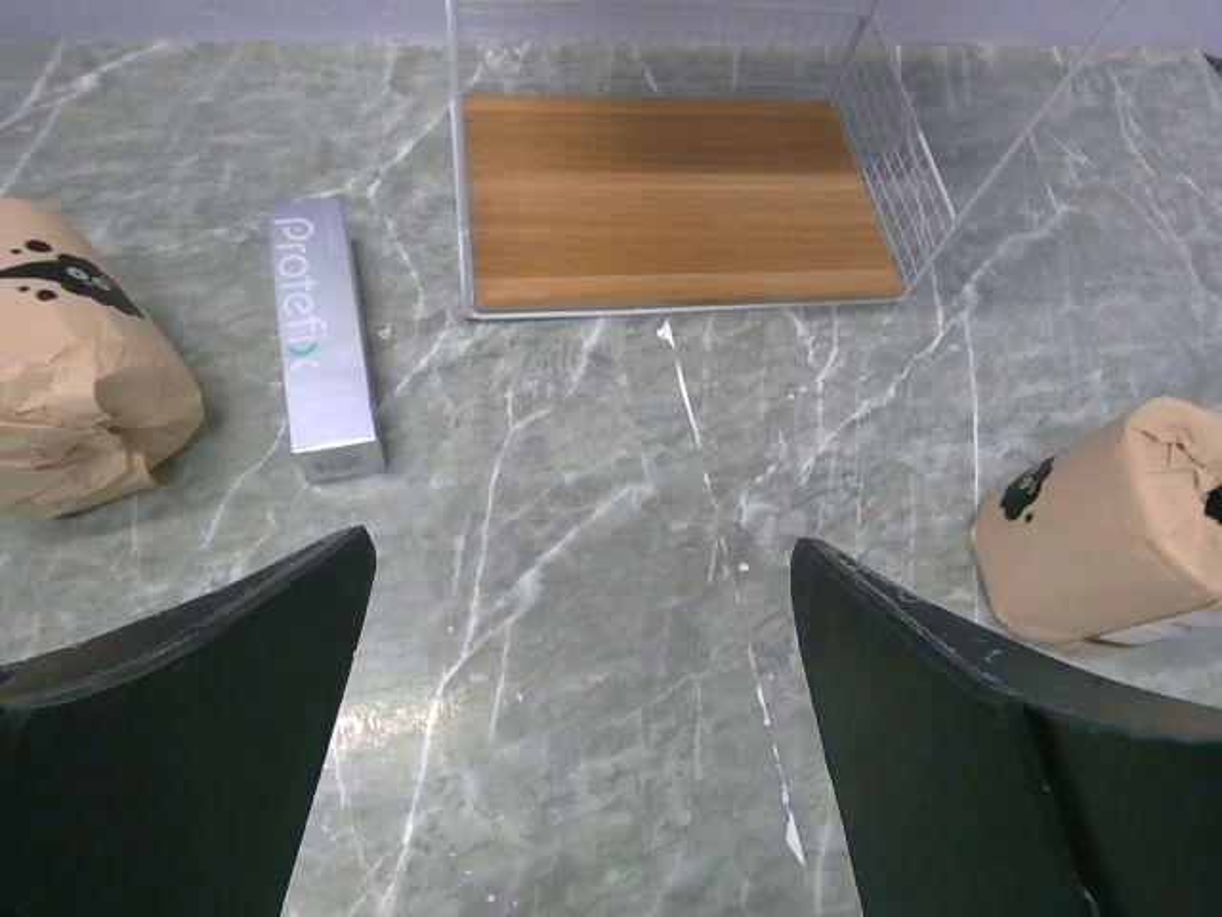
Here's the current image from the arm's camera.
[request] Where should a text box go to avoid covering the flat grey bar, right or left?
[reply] right
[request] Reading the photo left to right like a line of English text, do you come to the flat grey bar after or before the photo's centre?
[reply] before
